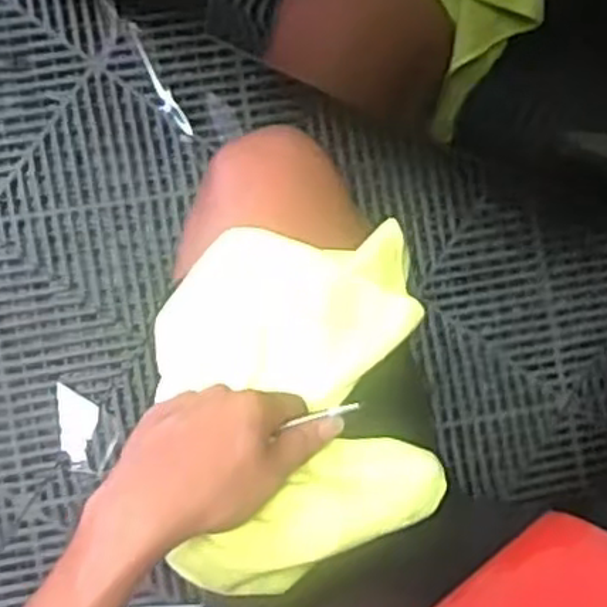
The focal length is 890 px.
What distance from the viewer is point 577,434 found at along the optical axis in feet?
3.061

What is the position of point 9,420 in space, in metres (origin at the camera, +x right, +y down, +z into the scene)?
(-0.288, 0.114, 0.865)

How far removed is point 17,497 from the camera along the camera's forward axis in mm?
853

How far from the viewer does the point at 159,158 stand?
0.897 meters

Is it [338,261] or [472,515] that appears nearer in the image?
[338,261]

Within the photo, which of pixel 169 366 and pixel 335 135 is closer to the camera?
pixel 169 366

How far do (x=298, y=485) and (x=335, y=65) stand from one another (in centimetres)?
32.3

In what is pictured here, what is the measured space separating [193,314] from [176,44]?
0.408 metres

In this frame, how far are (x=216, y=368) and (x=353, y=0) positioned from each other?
28.7cm

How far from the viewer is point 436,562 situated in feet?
3.043

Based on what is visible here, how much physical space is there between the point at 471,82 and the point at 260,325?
0.264 metres

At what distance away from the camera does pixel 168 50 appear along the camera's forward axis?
906 mm

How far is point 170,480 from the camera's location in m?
0.473

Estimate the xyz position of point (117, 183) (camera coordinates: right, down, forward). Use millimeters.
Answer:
(-186, -119, 895)

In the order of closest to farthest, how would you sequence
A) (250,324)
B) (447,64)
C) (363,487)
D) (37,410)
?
(363,487), (250,324), (447,64), (37,410)

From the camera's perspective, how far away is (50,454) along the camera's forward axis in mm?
867

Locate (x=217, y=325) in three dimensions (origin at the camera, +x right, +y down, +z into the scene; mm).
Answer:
(-58, 15, 604)

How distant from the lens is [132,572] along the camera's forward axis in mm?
458

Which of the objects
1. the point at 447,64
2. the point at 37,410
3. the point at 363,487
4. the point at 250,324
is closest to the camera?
the point at 363,487

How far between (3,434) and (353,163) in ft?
1.454

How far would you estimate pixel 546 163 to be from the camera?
3.104 feet

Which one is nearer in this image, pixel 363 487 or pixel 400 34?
pixel 363 487

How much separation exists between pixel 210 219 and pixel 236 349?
0.421ft
